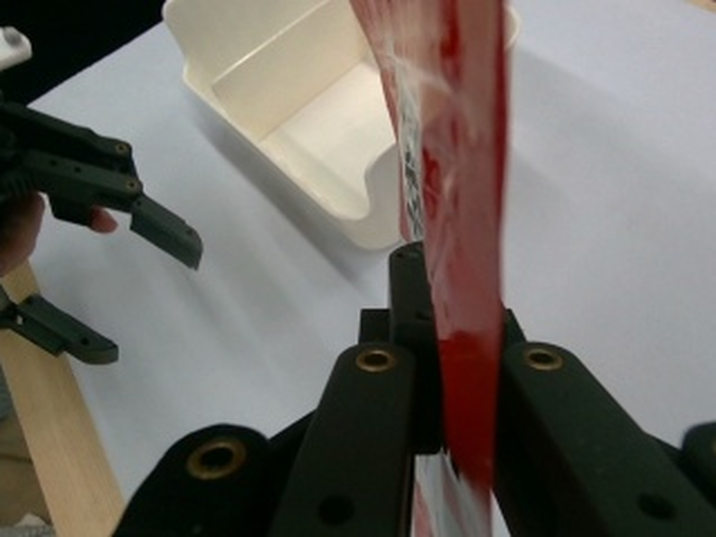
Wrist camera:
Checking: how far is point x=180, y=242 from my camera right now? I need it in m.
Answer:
0.249 meters
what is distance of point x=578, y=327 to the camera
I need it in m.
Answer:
0.250 meters
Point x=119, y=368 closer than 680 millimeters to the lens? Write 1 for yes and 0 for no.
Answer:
1
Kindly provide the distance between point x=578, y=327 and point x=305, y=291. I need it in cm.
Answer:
16.6 centimeters
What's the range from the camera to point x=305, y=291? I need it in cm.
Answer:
31.7 centimeters
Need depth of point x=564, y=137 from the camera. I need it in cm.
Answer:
31.2 centimeters
